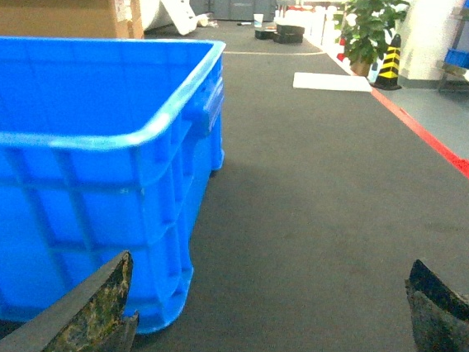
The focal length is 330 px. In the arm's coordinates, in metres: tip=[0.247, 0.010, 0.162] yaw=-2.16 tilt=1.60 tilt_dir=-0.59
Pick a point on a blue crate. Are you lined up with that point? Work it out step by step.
Blue crate: pixel (92, 150)
Going straight down, the gripper lands: below the image
Offset right in the image ≈ -0.085 m
Offset up in the image ≈ 0.082 m
Image right, in the arm's axes = (cos(yaw), sin(yaw)) = (cos(-2.16), sin(-2.16)) = (-0.556, -0.831)
Image up, in the arm's axes = (-sin(yaw), cos(yaw)) = (0.831, -0.556)
Move = offset right × image right + offset up × image up = -0.085 × (-0.556, -0.831) + 0.082 × (0.831, -0.556) = (0.115, 0.025) m
New position = tip + move = (0.247, 0.010) + (0.115, 0.025) = (0.362, 0.035) m
Distance to move = √(0.115² + 0.025²) = 0.118 m
Lined up (within 0.02 m)? 0.118 ≥ 0.02, so no
